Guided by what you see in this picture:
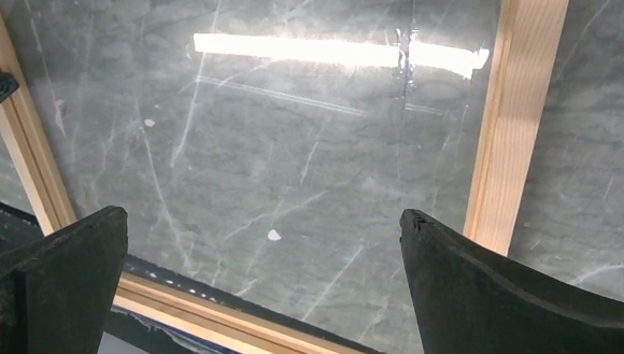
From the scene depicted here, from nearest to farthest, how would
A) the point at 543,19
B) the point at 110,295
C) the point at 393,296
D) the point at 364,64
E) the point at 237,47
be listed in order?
the point at 110,295 → the point at 543,19 → the point at 364,64 → the point at 237,47 → the point at 393,296

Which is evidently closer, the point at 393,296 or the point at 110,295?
the point at 110,295

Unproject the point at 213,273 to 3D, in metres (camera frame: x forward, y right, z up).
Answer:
(0.347, -0.074, -0.072)

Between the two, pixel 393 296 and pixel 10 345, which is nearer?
pixel 10 345

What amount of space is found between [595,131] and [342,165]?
0.113 metres

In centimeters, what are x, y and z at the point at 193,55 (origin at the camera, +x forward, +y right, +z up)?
(24.9, -6.5, 6.7)

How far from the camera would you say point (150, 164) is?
0.310 metres

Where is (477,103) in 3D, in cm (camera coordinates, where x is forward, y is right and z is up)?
(20.6, 7.1, 3.2)

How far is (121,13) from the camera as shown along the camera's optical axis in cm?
25.2

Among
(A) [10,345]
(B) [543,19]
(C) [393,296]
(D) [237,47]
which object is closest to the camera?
(A) [10,345]

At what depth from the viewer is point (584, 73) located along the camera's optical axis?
184 mm

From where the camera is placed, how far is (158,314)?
14.97 inches

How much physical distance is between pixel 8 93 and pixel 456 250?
31.3 centimetres

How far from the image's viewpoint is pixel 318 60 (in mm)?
223

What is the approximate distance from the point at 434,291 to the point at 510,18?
11.1cm

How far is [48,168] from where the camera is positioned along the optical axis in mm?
350

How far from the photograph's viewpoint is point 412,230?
5.43 inches

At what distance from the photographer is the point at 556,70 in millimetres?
187

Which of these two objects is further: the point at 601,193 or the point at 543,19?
the point at 601,193

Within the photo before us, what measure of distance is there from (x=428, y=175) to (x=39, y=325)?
7.20 inches

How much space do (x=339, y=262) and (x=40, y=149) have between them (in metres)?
0.241

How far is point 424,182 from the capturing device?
9.31 inches

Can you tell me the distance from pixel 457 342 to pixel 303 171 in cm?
16.7
